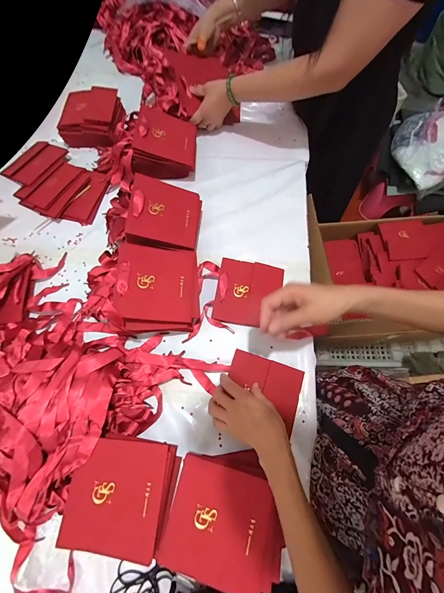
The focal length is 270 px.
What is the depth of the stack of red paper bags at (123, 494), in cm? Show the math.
Edge pixels: (137, 439), (109, 557)
True size: about 19.2 cm
Size in the image = sqrt((137 - 109)^2 + (557 - 439)^2) = 121 px
Distance from the camera = focal length * true size / size in the image = 270 * 19.2 / 121 = 42.8 cm
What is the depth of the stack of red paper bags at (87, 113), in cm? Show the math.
Edge pixels: (61, 115), (125, 115)
True size: about 17.6 cm
Size in the image = 125 - 61 = 64 px
Distance from the camera = focal length * true size / size in the image = 270 * 17.6 / 64 = 74.2 cm
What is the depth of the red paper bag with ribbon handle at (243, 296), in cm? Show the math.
Edge pixels: (218, 273), (283, 284)
True size: about 13.8 cm
Size in the image = sqrt((283 - 218)^2 + (284 - 273)^2) = 66 px
Distance from the camera = focal length * true size / size in the image = 270 * 13.8 / 66 = 56.5 cm
